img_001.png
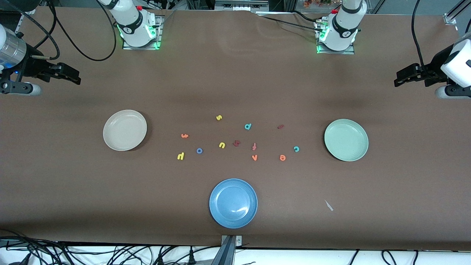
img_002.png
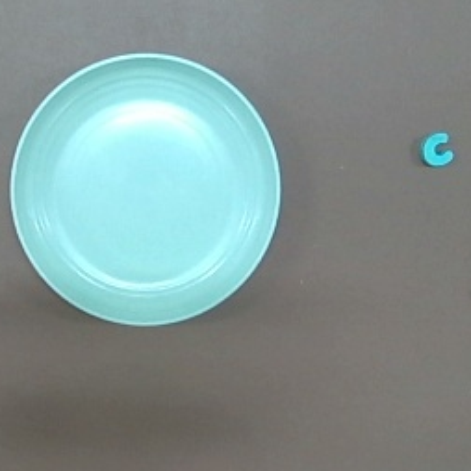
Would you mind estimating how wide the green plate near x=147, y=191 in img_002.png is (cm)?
roughly 19.8 cm

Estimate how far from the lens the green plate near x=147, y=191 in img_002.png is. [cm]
roughly 54.4 cm

